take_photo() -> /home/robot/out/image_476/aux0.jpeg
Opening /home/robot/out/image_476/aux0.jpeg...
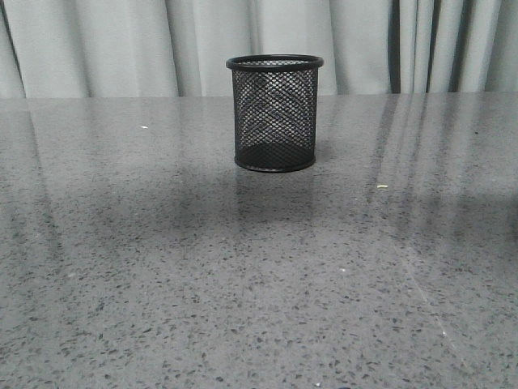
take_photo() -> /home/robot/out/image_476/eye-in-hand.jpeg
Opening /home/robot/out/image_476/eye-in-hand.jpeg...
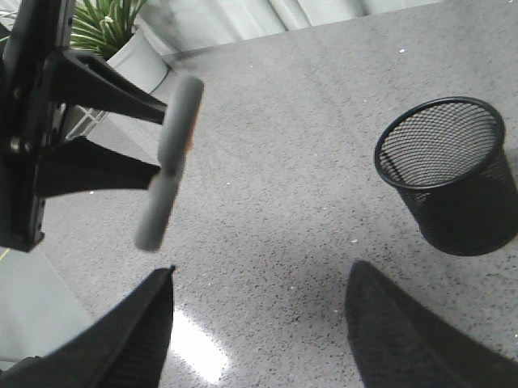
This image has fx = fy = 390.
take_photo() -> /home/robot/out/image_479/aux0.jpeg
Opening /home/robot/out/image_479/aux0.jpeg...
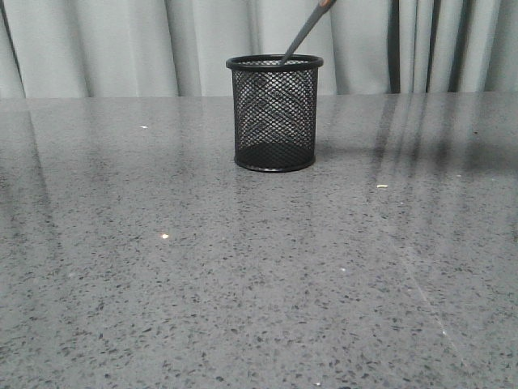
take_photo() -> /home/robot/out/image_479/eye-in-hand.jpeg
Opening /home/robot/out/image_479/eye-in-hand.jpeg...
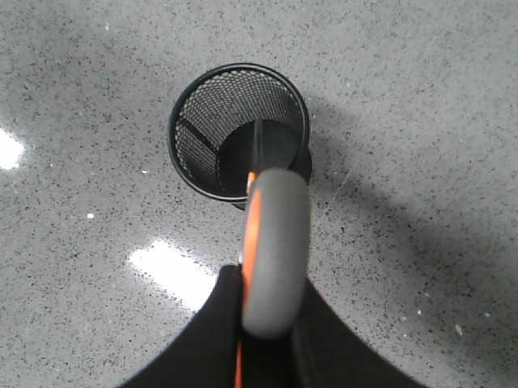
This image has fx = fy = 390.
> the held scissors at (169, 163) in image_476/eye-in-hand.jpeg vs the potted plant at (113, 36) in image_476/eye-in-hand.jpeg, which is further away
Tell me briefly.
The potted plant is deeper.
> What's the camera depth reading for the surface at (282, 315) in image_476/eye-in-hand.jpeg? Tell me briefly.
It's 15.0 inches away.
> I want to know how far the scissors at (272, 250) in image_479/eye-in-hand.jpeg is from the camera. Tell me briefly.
That's 2.8 inches.
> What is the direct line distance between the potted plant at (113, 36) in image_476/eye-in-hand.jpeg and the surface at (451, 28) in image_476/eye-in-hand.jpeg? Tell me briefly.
About 30.6 inches apart.
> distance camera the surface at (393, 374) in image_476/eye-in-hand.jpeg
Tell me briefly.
3.2 inches or so.
